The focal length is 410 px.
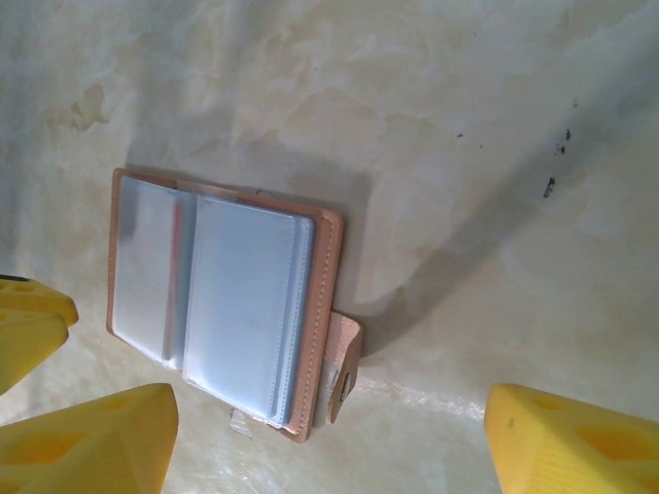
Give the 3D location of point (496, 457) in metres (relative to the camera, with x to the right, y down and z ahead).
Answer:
(0.037, 0.046, 0.090)

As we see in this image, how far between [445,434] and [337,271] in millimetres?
74

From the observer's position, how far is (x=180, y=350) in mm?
211

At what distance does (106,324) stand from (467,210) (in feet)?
0.772

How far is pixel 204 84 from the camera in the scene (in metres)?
0.201

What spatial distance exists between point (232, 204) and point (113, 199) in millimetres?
101

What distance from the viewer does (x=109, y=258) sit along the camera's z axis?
0.248 m

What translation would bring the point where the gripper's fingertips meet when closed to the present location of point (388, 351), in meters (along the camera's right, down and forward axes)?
(0.022, 0.004, 0.065)

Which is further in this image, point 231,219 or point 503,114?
point 231,219

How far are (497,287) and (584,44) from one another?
0.077 m

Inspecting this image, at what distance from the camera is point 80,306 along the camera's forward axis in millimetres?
283

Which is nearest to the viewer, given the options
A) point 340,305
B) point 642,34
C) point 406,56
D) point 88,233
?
point 642,34

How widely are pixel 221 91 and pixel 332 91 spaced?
0.063m

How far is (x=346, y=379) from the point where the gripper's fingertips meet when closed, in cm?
7.8

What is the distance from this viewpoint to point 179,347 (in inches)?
8.32

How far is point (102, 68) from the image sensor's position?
24.7 centimetres

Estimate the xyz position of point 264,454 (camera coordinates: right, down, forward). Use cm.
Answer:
(-3.2, 10.0, 19.9)

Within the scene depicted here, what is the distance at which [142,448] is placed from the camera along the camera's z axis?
0.078 meters

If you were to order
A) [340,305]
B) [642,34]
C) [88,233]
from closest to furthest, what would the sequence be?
[642,34]
[340,305]
[88,233]

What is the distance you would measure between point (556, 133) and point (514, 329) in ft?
0.209

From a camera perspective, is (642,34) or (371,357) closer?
(642,34)

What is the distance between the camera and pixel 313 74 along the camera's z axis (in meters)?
0.167

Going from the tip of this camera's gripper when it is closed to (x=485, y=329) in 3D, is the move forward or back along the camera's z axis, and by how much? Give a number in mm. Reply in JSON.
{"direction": "forward", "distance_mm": 45}

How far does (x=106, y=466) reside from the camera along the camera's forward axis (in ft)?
0.216

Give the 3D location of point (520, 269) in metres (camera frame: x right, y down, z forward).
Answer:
(0.062, 0.006, 0.131)

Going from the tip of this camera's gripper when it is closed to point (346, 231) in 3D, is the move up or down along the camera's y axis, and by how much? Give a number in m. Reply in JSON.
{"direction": "up", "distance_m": 0.044}

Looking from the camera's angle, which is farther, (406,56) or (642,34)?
(406,56)
